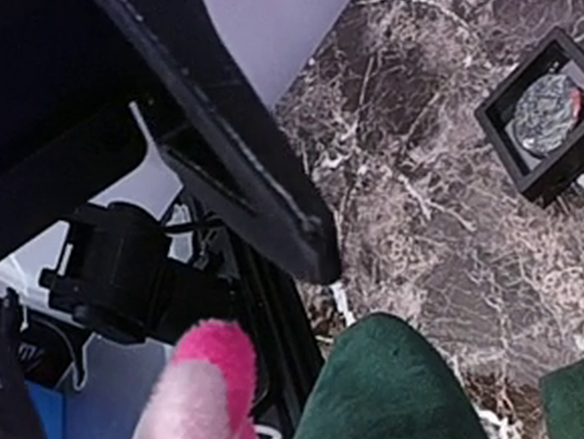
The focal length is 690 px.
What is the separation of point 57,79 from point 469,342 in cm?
26.8

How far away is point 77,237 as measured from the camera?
0.45 metres

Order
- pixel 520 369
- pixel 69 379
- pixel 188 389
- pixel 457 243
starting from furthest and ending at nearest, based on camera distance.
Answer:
1. pixel 69 379
2. pixel 457 243
3. pixel 520 369
4. pixel 188 389

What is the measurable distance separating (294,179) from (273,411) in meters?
0.38

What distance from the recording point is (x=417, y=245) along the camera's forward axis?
404 millimetres

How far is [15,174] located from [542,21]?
33.6 centimetres

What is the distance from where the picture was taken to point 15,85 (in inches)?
5.04

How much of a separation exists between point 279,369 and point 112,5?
380 mm

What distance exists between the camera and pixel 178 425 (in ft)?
0.25

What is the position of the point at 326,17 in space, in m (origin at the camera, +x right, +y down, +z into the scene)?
(0.034, -0.178, 0.600)

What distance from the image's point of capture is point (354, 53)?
54.3 cm

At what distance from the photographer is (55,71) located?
5.22 inches

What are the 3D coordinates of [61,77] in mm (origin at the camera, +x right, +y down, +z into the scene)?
(-47, -29, 134)

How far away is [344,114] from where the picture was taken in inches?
20.63

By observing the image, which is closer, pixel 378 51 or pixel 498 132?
pixel 498 132

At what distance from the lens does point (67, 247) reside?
1.460 feet

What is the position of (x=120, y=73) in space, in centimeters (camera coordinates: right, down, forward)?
(-3.6, -3.1, 14.2)

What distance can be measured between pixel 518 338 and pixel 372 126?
21.2 centimetres

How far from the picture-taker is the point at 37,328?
0.75 metres

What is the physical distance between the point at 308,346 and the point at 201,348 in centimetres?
37.3

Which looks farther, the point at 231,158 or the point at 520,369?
the point at 520,369

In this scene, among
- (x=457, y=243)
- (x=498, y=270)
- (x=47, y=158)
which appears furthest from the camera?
(x=457, y=243)

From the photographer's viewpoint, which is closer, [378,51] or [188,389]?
[188,389]
